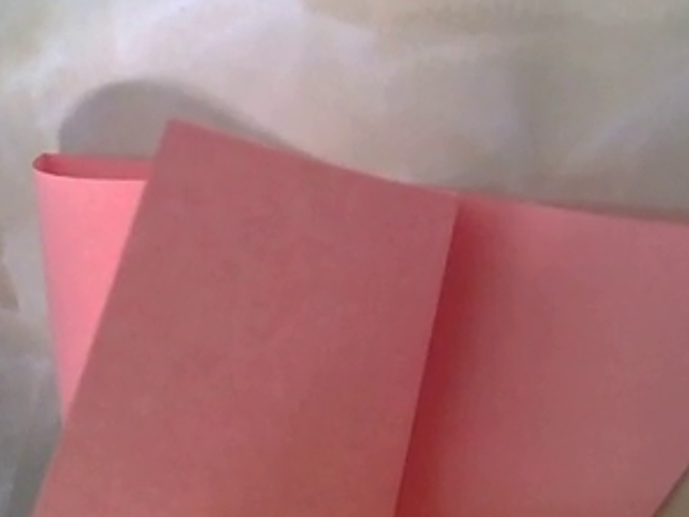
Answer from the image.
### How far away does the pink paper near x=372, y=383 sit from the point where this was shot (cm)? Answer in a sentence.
The camera sees the pink paper near x=372, y=383 at a depth of 7.3 centimeters.

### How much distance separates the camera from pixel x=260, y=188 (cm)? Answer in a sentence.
Along the camera's viewing axis, pixel x=260, y=188 is 7.0 centimeters out.

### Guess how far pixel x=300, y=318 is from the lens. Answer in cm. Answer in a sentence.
Looking through the camera, pixel x=300, y=318 is about 7.1 centimeters away.

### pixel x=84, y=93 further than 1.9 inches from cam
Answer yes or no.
yes

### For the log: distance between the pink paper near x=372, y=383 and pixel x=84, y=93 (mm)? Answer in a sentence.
From the pink paper near x=372, y=383 to pixel x=84, y=93 it is 55 millimeters.

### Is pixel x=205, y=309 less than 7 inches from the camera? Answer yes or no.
yes

